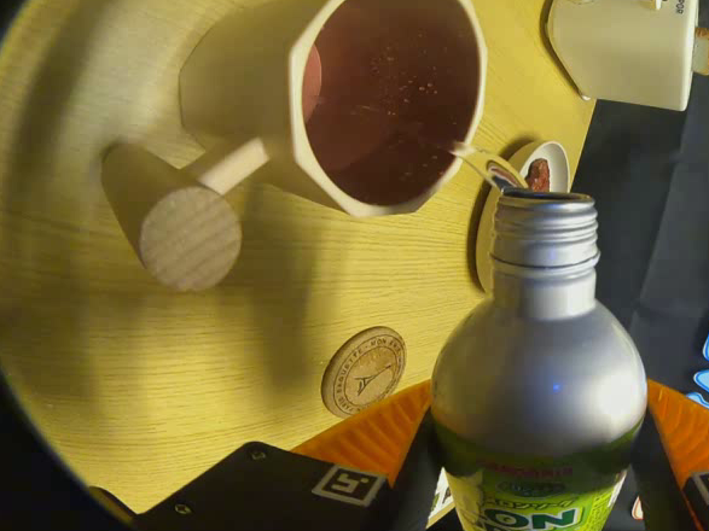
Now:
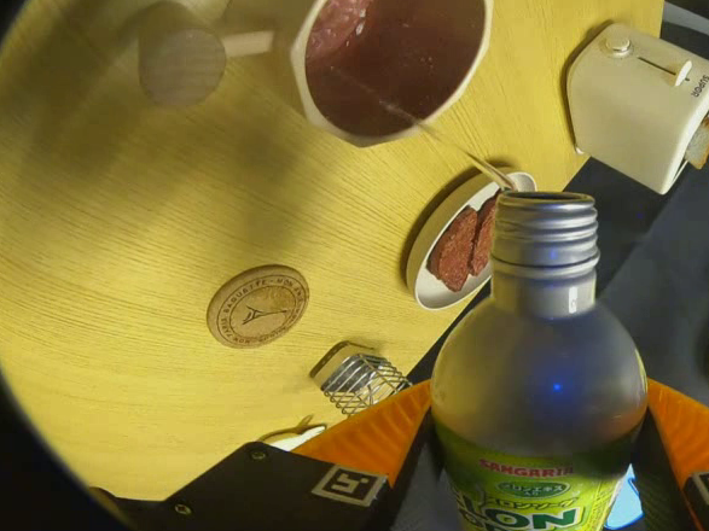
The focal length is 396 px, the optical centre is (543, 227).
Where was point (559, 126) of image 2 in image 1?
[559, 83]
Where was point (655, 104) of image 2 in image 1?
[644, 33]
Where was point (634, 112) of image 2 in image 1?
[627, 47]
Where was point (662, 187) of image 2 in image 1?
[681, 104]
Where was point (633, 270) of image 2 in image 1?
[682, 188]
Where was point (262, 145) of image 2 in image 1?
[295, 230]
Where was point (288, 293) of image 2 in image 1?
[385, 350]
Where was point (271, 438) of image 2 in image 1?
hidden
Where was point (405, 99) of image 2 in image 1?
[430, 139]
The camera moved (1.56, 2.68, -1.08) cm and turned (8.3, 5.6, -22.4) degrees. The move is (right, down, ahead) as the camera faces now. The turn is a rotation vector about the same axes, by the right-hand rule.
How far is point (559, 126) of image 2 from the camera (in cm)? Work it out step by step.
In image 1: (559, 83)
Lens distortion: too large to triangulate
Depth ≈ 51.7 cm
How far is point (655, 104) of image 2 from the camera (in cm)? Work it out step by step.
In image 1: (644, 33)
Lens distortion: too large to triangulate
Depth ≈ 38.5 cm
